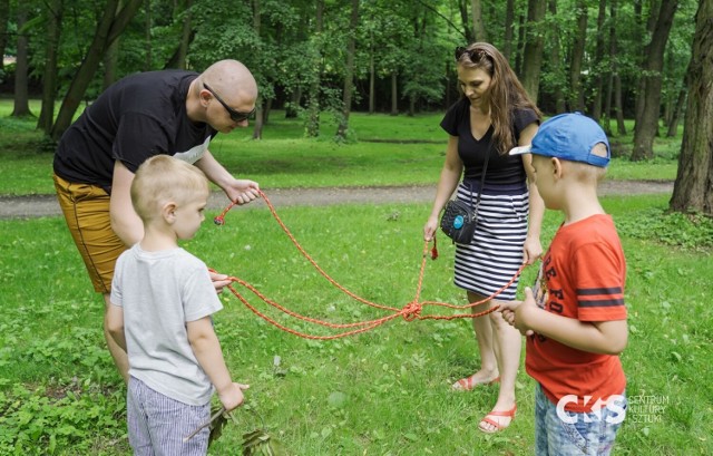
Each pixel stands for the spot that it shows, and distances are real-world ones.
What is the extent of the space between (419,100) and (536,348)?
46.8 metres

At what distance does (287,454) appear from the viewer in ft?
11.0

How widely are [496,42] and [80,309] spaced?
78.2ft

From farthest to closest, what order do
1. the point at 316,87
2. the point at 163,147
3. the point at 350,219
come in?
the point at 316,87, the point at 350,219, the point at 163,147

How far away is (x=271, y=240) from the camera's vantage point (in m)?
7.96

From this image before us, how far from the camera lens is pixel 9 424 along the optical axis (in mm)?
3461

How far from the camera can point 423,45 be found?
122 feet

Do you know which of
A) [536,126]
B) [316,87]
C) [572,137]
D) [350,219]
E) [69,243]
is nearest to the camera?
[572,137]

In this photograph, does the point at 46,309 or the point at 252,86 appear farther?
the point at 46,309

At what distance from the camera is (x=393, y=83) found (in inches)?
1695

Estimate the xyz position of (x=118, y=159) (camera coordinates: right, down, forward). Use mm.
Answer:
(-1052, -301, 2803)

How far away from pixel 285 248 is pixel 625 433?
15.7ft

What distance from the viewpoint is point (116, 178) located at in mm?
2836

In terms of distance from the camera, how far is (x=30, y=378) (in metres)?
4.07

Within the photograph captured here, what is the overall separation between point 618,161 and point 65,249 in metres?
17.7

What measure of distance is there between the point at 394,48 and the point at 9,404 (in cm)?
1831

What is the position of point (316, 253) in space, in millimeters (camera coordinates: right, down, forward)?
(-459, 297, 7355)

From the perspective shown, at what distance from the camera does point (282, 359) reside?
446cm

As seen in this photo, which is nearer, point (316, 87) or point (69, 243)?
point (69, 243)

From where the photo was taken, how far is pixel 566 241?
84.4 inches

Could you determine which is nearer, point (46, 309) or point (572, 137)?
point (572, 137)

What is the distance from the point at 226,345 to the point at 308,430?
1329 mm

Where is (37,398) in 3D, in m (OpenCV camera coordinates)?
(-1.84, 0.98, 3.66)
